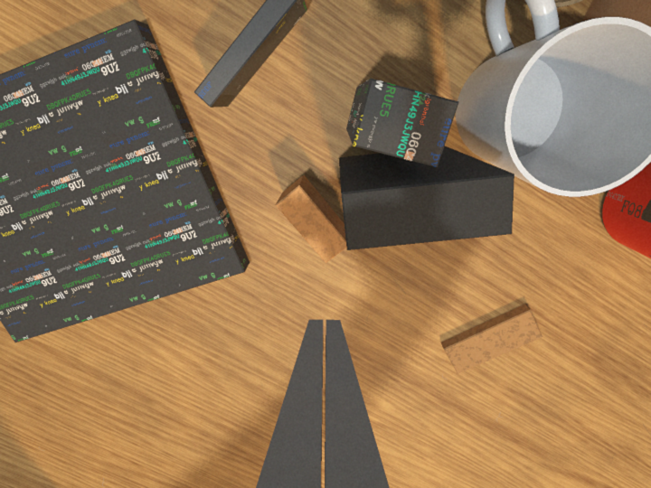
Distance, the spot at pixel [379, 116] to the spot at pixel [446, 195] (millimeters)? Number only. 44
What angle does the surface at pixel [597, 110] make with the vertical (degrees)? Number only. 2
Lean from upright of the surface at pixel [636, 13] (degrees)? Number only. 0
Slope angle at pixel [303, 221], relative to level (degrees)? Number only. 0
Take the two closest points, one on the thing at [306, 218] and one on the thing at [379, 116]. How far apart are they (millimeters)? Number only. 43
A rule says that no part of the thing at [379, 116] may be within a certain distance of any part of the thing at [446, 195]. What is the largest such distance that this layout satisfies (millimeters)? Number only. 6
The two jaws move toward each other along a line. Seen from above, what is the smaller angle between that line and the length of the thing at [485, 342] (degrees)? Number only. 31
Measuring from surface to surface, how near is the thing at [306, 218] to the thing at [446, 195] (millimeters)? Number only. 12
